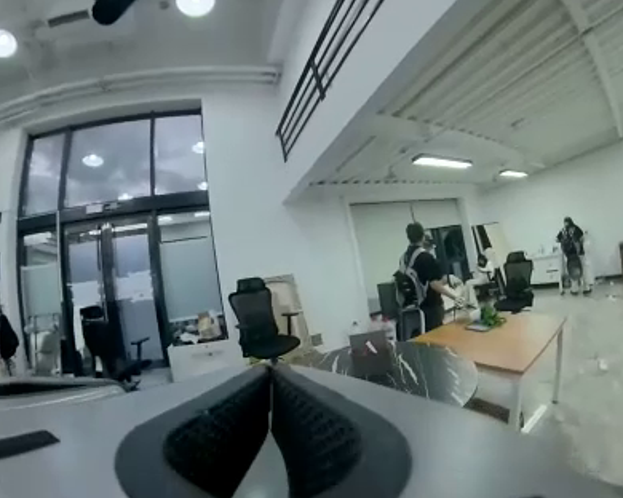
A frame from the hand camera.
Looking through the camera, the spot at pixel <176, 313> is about 333 cm away.
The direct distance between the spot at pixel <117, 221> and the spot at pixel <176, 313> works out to 183 cm.
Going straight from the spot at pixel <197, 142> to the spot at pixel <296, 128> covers 185 cm.
